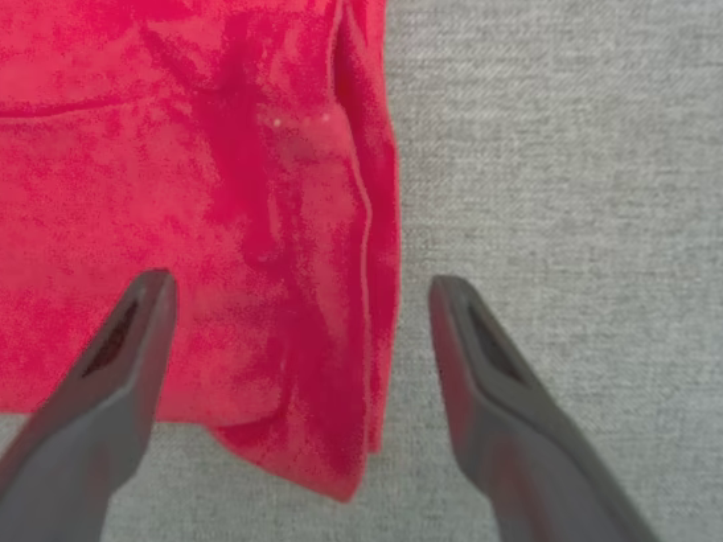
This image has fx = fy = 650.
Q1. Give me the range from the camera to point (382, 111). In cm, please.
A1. roughly 11.7 cm

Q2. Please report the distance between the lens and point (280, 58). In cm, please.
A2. roughly 11.2 cm

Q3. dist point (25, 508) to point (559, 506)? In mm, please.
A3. roughly 55 mm

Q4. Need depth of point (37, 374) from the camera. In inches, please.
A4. roughly 5.1 in

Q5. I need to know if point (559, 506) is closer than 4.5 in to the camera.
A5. yes

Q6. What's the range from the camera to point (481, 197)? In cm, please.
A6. roughly 13.1 cm

